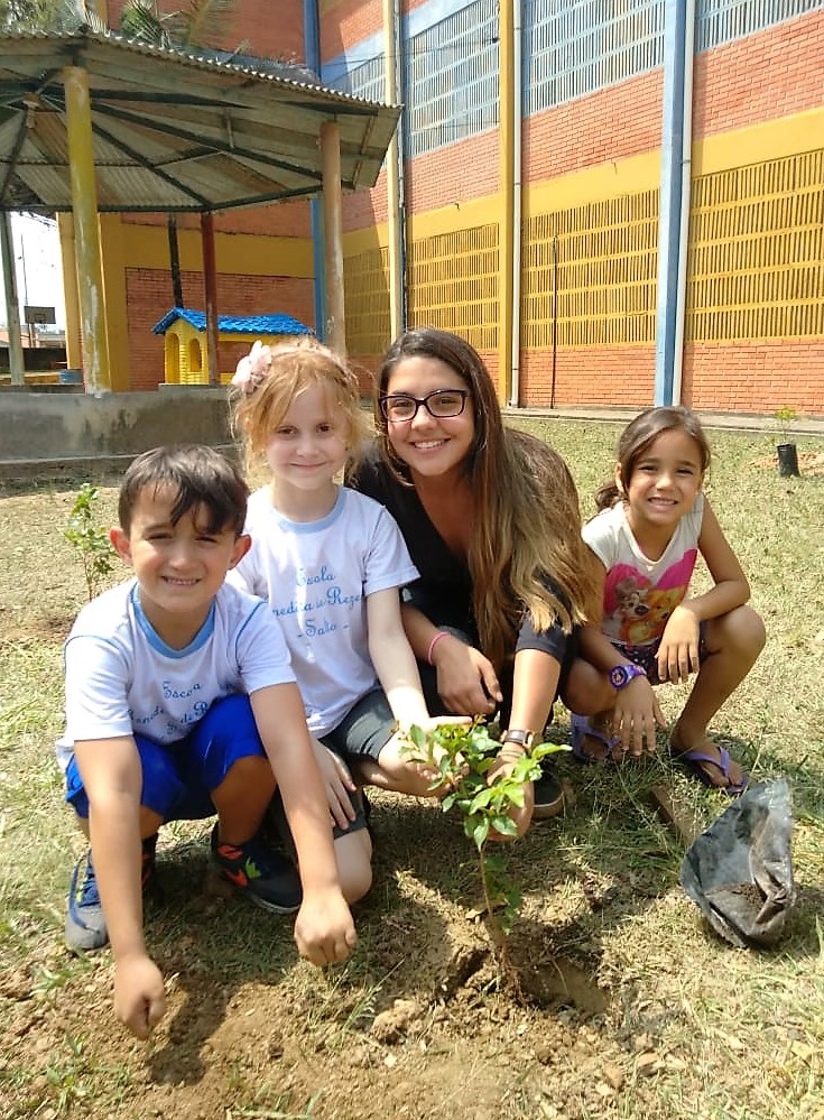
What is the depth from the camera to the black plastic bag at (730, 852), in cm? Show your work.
Edges: (758, 783), (758, 946)
Physical span across the view ≈ 31.2 cm
Span in the image = 946 - 783 = 163 px
Focal length ≈ 880 px
Distance from the camera = focal length · physical span / span in the image = 880 · 31.2 / 163 = 168.4 cm
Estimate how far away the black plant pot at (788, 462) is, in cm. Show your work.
Edges: (785, 442), (790, 478)
Physical span across the view ≈ 27.1 cm
Span in the image = √((790 - 785)² + (478 - 442)²) = 36 px
Distance from the camera = focal length · physical span / span in the image = 880 · 27.1 / 36 = 662.4 cm
